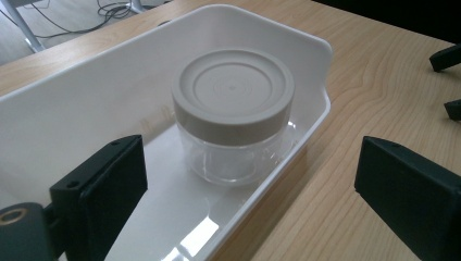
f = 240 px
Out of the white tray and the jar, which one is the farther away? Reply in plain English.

The white tray is more distant.

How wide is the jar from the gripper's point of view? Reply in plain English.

Around 0.068 metres, I'd say.

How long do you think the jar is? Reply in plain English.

It's about 0.107 metres long.

